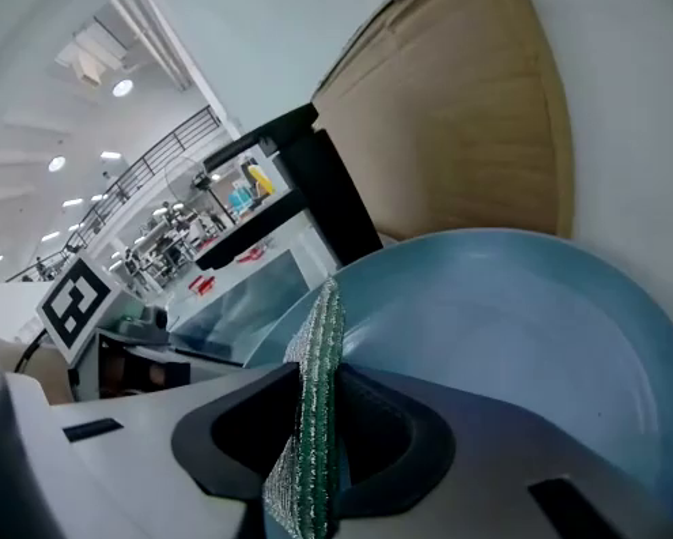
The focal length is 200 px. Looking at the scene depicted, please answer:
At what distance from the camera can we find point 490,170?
0.106 metres

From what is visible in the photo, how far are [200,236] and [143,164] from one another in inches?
119.59

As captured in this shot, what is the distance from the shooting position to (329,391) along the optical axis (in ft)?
0.303

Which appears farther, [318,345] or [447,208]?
[447,208]

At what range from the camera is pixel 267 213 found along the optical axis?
0.156 meters

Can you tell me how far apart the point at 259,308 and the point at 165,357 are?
321 mm

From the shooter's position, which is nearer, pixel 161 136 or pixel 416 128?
pixel 416 128

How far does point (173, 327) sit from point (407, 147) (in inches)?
21.40

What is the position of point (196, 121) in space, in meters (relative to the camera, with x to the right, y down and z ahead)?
(-3.561, -3.780, 3.885)

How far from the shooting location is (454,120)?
0.343 ft

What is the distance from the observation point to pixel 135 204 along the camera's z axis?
3.744 metres

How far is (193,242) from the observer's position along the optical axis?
11.837 ft

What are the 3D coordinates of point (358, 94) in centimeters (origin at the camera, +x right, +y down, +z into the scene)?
(2.4, -17.0, 16.3)

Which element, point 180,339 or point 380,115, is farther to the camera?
point 180,339

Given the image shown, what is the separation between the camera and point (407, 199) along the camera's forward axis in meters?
0.206

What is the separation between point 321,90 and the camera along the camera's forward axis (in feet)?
0.690

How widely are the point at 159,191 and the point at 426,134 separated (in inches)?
244.26

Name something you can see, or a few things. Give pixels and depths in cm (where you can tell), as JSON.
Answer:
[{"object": "plate", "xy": [503, 335]}, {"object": "scrubber", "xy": [316, 389], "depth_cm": 9.2}]
